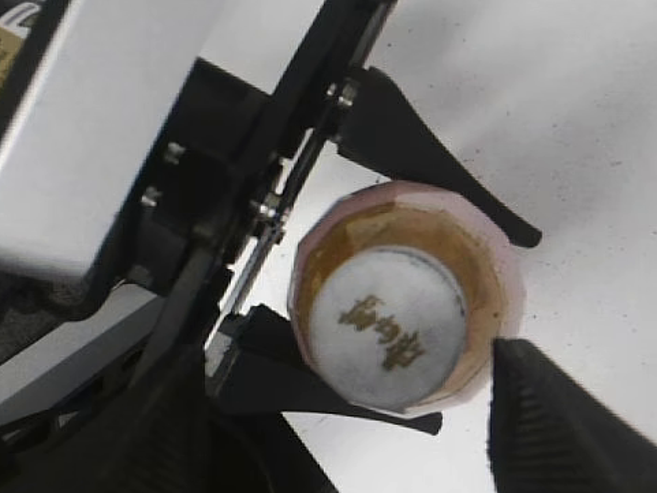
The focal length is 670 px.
Input: Compute the depth of the spot at column 575, row 118 in camera coordinates.
Output: 31.2 centimeters
Input: The spot at column 644, row 134 — depth?
Output: 30.6 centimeters
Input: is the grey-white cap at column 388, row 327 closer than 6 centimeters to the camera
Return a boolean.
Output: false
Input: i need the depth for the spot at column 268, row 271
Output: 35.2 centimeters
Input: Depth to the spot at column 299, row 168, please.
Output: 19.9 centimeters
Input: I need to know if the spot at column 170, row 418 is closer than 6 centimeters to the camera. Return a boolean.
Output: false
